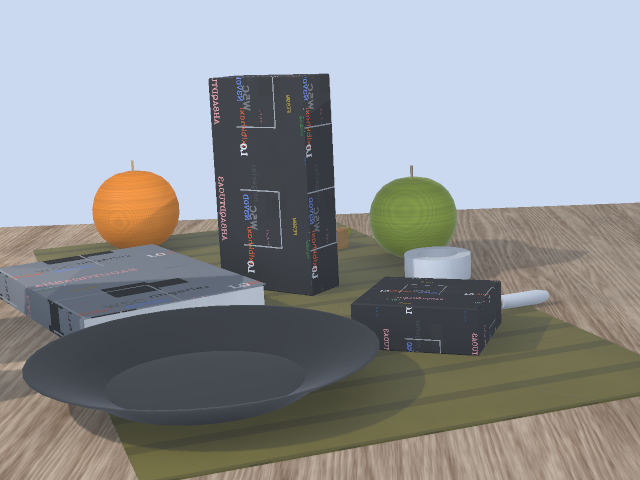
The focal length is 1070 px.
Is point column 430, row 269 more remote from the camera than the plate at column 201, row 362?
yes
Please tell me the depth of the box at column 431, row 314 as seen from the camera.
0.653 meters
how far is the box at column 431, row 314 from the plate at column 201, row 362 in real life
0.143 meters
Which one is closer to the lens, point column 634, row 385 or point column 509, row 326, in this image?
point column 634, row 385
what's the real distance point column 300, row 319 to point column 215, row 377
0.084 meters
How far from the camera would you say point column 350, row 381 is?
0.613 meters
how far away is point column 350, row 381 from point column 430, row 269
0.236 meters
